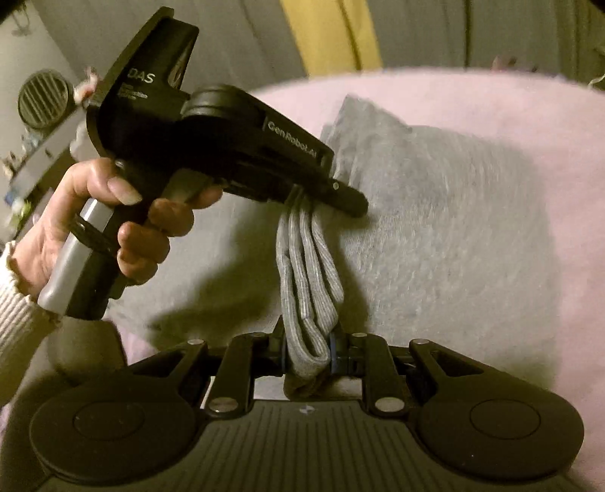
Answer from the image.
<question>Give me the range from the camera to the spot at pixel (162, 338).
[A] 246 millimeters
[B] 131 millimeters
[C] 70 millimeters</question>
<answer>[A]</answer>
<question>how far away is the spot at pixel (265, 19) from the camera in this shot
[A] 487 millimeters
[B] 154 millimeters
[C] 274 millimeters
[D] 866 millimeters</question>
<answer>[D]</answer>
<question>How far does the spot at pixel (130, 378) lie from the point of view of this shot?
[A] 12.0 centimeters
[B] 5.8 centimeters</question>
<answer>[B]</answer>
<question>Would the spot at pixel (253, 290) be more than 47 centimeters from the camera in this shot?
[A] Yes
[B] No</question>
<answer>[B]</answer>
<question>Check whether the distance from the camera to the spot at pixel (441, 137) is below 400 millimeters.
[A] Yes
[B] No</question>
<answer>[A]</answer>
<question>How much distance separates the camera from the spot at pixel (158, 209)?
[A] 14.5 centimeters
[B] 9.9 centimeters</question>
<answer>[A]</answer>
